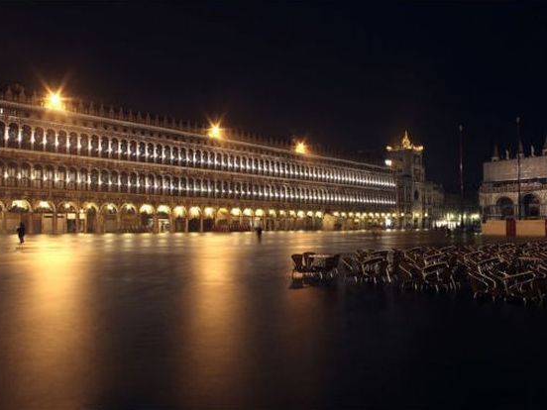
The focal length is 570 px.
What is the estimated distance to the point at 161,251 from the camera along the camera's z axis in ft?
103

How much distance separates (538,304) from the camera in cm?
1162

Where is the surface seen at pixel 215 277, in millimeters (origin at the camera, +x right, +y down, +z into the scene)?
(-1694, 2136, 16902)

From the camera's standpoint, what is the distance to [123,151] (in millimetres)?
80099

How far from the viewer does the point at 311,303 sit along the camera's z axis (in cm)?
1205

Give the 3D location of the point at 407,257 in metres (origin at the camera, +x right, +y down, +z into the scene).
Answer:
(3.69, 1.46, 15.60)

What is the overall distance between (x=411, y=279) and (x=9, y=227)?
197ft

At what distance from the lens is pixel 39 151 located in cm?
6953

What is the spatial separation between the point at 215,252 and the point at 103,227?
47788 millimetres

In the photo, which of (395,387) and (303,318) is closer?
(395,387)

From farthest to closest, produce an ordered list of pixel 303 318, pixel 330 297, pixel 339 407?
pixel 330 297 → pixel 303 318 → pixel 339 407

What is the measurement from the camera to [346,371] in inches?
268

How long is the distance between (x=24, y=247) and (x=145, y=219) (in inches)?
1766

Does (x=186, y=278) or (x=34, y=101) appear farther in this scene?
(x=34, y=101)

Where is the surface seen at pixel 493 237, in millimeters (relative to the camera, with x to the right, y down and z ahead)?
(21239, 3106, 54379)

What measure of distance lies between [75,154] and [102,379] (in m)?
70.9

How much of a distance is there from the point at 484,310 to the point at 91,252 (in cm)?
2315

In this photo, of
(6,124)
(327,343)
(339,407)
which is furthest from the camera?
(6,124)

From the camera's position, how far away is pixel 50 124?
7100cm

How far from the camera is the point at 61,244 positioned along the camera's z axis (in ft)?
129

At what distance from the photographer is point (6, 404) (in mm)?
5836

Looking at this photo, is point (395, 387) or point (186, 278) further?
point (186, 278)

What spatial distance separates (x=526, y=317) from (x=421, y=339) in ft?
9.52
